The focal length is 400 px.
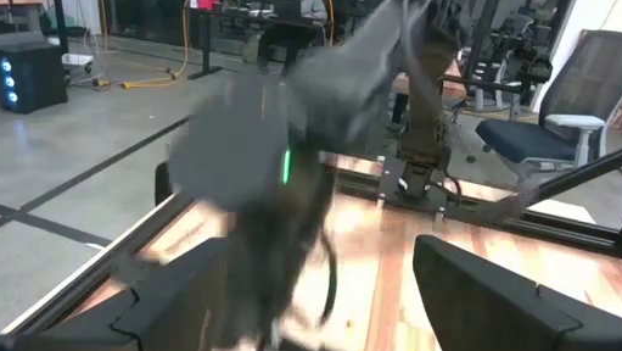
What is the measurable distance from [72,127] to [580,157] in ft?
11.048

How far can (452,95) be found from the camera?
1743 millimetres

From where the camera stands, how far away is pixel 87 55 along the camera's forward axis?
4.099 meters

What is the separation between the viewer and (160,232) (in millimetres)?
585

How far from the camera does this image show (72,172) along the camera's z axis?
2.390 meters

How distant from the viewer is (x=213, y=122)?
207 millimetres

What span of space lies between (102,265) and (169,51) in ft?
17.629

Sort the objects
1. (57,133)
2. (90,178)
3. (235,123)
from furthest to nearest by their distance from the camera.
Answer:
(57,133) > (90,178) > (235,123)

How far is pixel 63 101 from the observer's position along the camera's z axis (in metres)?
3.430

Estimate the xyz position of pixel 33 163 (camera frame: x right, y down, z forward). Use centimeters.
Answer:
(-178.8, -7.5, 242.0)

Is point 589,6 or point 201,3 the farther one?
point 201,3

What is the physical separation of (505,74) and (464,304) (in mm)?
2737

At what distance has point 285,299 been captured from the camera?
10.04 inches

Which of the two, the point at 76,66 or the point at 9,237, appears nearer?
the point at 9,237

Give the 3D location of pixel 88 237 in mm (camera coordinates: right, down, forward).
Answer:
(-1096, 302, 1863)

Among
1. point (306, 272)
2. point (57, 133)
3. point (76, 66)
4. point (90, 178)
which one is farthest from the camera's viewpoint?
point (76, 66)

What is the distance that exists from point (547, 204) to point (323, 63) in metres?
0.724

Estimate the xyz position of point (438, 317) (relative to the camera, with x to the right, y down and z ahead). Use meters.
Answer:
(0.030, 0.033, 0.094)

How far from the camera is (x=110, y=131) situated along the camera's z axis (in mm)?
3034

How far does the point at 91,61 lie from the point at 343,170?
13.876 feet

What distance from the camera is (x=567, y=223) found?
2.422 feet

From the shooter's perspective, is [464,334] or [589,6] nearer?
[464,334]

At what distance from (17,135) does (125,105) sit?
100.8 centimetres
